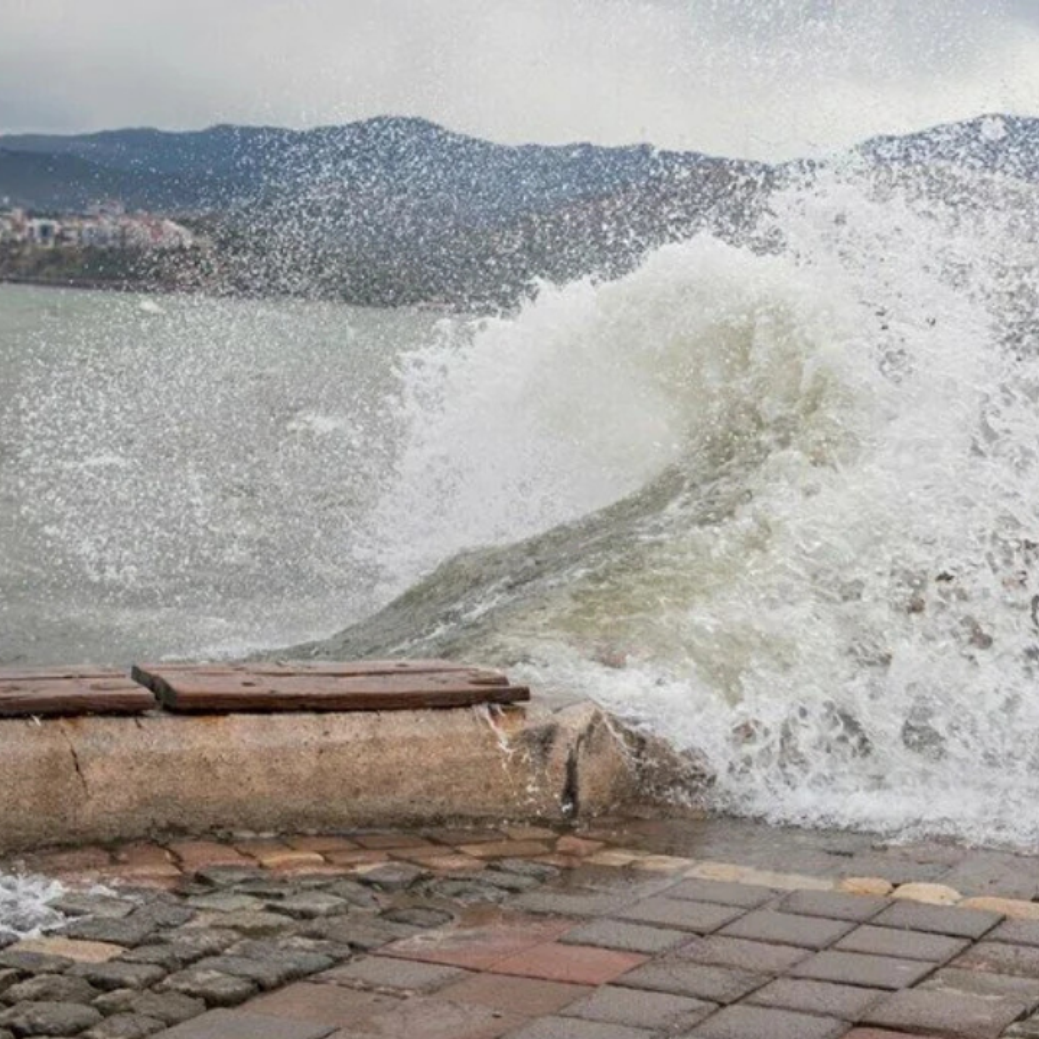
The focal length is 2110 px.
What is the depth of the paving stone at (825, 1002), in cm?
390.8
